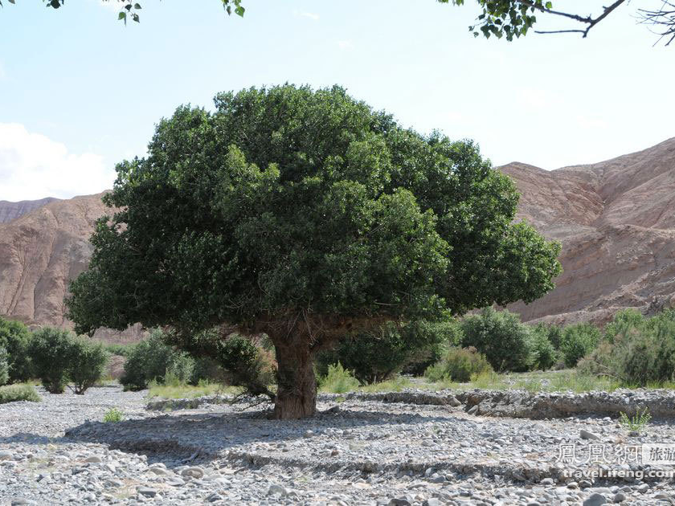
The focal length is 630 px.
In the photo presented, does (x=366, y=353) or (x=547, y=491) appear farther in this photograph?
(x=366, y=353)

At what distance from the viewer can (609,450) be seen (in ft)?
29.2

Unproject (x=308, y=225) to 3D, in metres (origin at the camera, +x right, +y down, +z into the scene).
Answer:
(-0.57, -0.54, 12.33)

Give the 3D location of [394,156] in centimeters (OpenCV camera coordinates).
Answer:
(131, -224, 1467)

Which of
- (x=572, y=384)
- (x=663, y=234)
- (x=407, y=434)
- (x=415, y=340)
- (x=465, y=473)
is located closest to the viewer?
(x=465, y=473)

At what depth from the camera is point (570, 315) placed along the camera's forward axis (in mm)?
64055

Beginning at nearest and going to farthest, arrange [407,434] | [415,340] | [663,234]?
[407,434]
[415,340]
[663,234]

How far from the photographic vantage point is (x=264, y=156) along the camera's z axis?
13.7 meters

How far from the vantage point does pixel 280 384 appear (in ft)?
49.8

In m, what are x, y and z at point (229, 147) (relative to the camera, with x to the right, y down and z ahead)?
(-2.23, -2.18, 13.02)

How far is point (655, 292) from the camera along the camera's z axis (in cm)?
5851

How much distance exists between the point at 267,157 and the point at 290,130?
2.46ft

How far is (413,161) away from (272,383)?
6.82 metres

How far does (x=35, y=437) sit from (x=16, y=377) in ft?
118

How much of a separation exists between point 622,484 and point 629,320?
39.0 m

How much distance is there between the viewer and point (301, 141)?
13.7 metres

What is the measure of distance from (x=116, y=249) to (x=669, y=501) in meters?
11.2

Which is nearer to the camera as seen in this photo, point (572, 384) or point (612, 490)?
point (612, 490)

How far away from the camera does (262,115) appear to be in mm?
14087

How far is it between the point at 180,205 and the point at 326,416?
6.27m

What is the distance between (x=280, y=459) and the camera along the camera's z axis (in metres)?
9.72

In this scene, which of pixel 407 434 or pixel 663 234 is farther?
pixel 663 234

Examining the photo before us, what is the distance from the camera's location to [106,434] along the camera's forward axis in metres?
13.7
